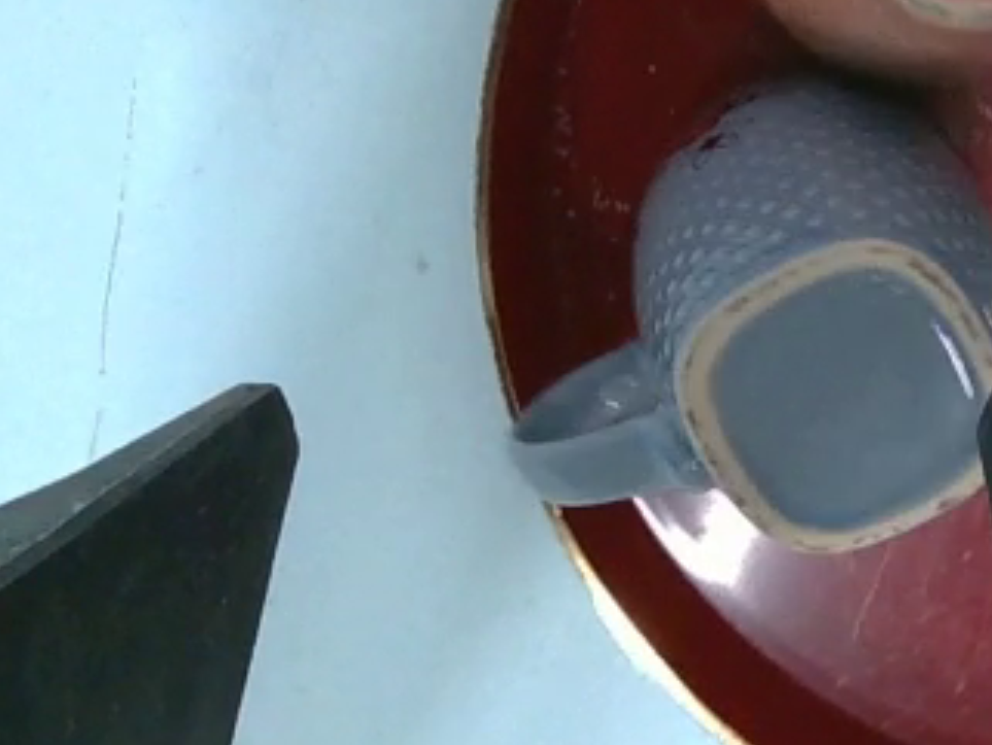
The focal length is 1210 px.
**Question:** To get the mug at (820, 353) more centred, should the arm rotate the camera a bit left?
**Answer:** no

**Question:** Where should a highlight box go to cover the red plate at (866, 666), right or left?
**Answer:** right

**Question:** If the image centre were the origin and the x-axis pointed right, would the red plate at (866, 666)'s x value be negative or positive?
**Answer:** positive

